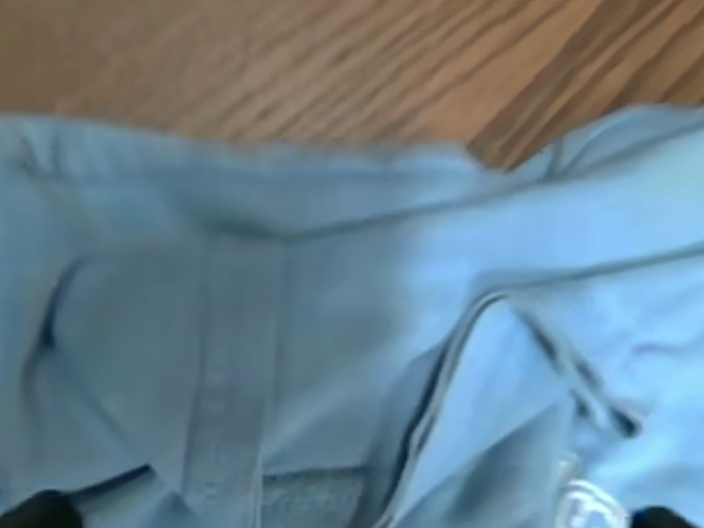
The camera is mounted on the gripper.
Input: How long would a straight line from the spot at pixel (x=222, y=94) to the collar at (x=312, y=408) be? Measure in millimeters. Leave out the unit.
Output: 76
Input: Need depth of the collar at (x=312, y=408) from the camera. Measure in millimeters. Leave out the unit.
Output: 163
Input: Work out how far the spot at pixel (x=362, y=442) is from the spot at pixel (x=632, y=490). Measure in millimeters. Leave out the unit.
Output: 68
Input: What's the length of the vector from the spot at pixel (x=46, y=136) to the spot at pixel (x=1, y=481)? Measure in millimeters. Leave out the unit.
Output: 73
Input: Compute the depth of the spot at pixel (x=1, y=481) in camera coordinates. Measure in millimeters. Leave out the unit.
Output: 154
Input: I want to know how far the spot at pixel (x=613, y=94) is from the spot at pixel (x=129, y=222). Measure in millimeters. Leave out the unit.
Output: 121
Input: How far from the camera would you say the spot at pixel (x=46, y=136) is? Measure in millimeters. Leave out the unit.
Output: 160
